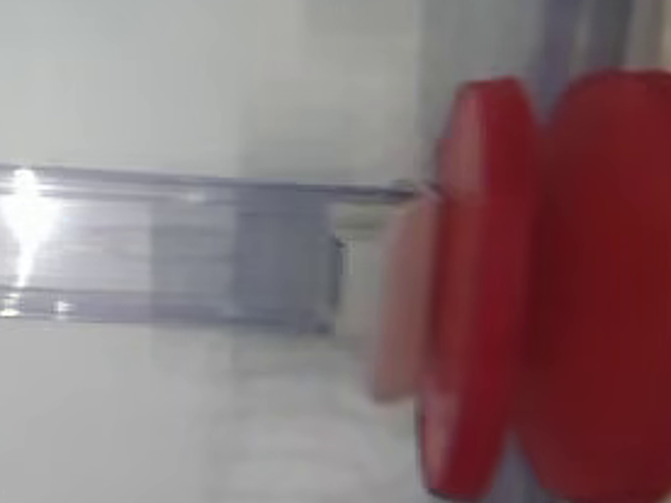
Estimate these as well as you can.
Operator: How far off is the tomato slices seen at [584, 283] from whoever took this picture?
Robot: about 0.214 metres
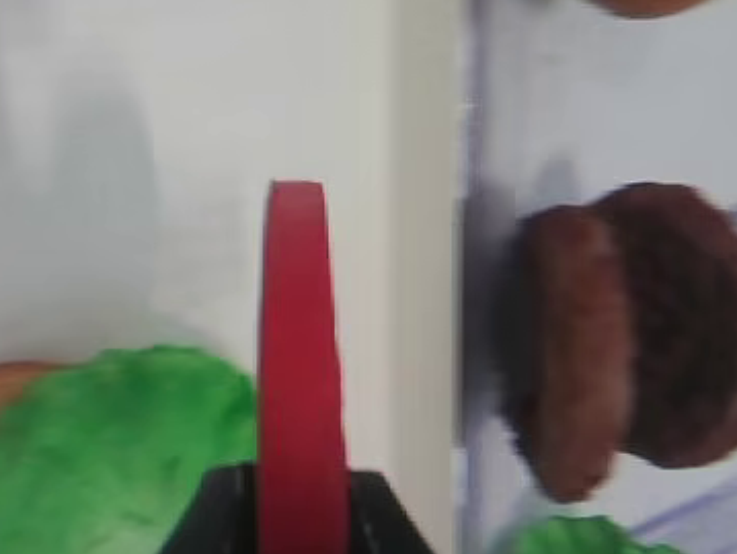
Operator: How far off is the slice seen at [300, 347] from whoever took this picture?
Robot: about 0.102 metres
